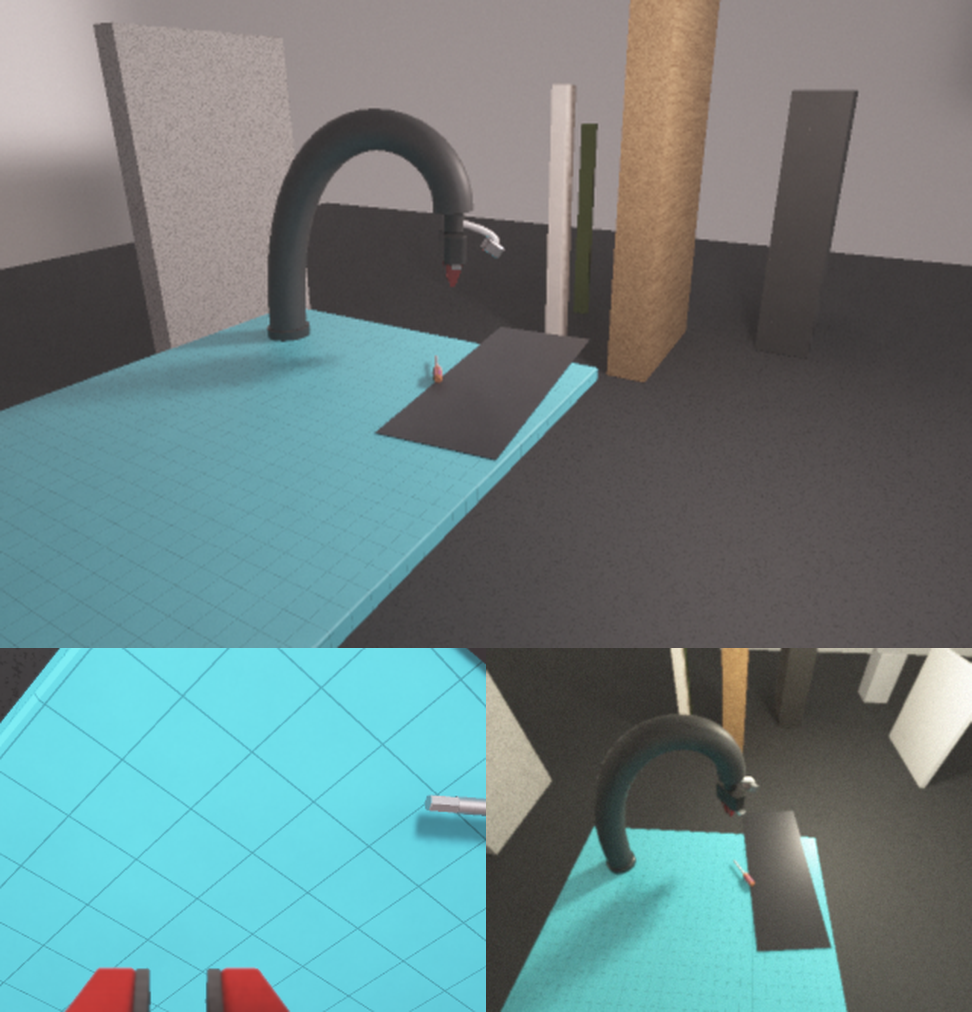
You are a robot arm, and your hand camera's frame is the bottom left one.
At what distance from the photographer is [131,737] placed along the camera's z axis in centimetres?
21.0

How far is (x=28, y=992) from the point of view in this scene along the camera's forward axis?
28.5cm

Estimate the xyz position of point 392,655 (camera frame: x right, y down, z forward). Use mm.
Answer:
(47, -55, 201)

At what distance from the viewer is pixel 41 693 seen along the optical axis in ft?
0.650

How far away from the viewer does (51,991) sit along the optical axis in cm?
28.5

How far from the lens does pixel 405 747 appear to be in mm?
222

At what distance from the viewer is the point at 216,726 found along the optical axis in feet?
0.691

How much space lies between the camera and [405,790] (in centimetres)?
23.3

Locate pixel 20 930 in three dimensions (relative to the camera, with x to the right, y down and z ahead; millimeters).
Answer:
(-94, 42, 260)

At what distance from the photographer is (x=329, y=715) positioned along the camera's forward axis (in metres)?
0.212

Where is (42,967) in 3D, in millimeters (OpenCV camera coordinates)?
(-89, 61, 275)

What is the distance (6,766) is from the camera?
21.3cm
